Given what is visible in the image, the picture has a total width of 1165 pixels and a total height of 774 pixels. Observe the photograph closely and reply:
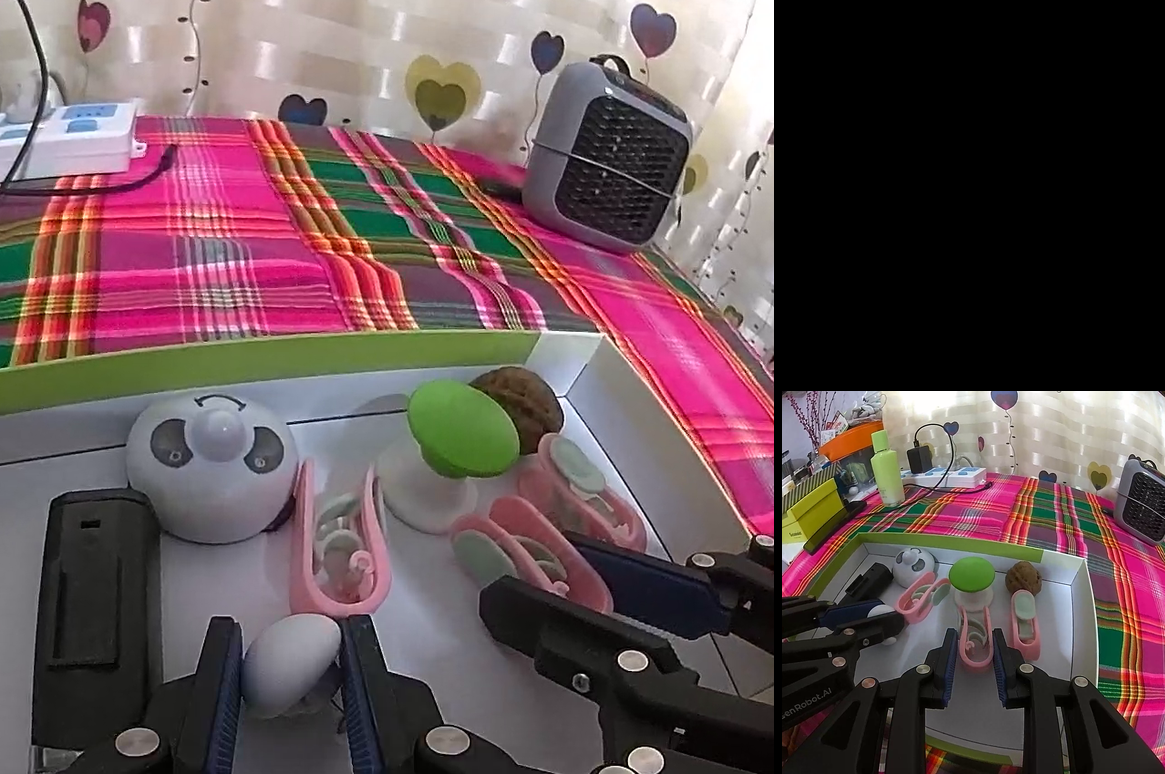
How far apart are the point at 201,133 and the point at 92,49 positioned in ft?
0.418

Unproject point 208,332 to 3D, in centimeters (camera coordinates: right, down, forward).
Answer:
(-6.3, -2.1, 19.5)

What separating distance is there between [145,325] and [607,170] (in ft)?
1.053

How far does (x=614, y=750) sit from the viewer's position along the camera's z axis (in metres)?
0.082

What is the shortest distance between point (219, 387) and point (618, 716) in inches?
4.95

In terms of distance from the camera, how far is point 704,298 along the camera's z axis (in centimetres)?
42.9

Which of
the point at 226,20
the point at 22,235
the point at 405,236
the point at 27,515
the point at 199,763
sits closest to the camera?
the point at 199,763

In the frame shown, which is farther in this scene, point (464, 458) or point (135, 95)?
point (135, 95)

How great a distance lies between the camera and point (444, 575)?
15.0 cm

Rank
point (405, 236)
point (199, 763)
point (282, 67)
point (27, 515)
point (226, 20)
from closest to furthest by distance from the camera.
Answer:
point (199, 763)
point (27, 515)
point (405, 236)
point (226, 20)
point (282, 67)

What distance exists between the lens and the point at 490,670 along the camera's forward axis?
0.133m

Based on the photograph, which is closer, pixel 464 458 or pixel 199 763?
pixel 199 763

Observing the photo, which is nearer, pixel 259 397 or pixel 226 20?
pixel 259 397

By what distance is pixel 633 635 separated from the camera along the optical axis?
0.352 feet

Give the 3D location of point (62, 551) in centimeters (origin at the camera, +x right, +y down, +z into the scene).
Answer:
(-6.8, 3.3, 10.0)

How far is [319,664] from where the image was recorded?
0.098 m

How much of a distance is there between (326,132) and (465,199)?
0.127m

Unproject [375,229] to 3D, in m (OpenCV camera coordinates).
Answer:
(-0.004, -0.086, 0.299)

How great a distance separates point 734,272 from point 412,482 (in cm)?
87.8

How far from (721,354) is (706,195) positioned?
389 millimetres

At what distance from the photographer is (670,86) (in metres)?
0.498

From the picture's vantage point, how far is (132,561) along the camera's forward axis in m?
0.105

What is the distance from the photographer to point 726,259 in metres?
0.774
